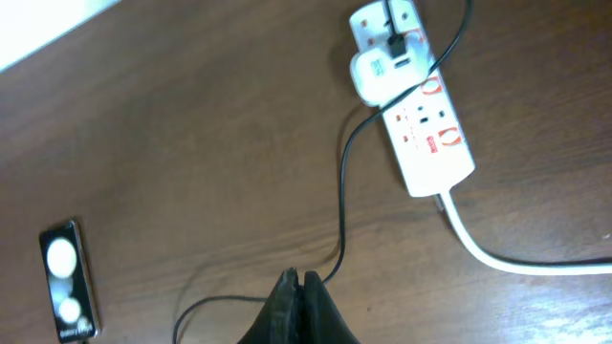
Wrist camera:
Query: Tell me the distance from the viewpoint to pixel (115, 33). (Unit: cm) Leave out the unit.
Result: 46.4
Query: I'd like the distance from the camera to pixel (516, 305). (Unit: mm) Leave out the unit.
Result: 300
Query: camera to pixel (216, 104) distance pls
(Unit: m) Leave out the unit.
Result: 0.408
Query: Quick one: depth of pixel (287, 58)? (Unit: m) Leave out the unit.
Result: 0.386
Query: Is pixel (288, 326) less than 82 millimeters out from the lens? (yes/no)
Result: Yes.
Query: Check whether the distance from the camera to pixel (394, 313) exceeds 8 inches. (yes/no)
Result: Yes.
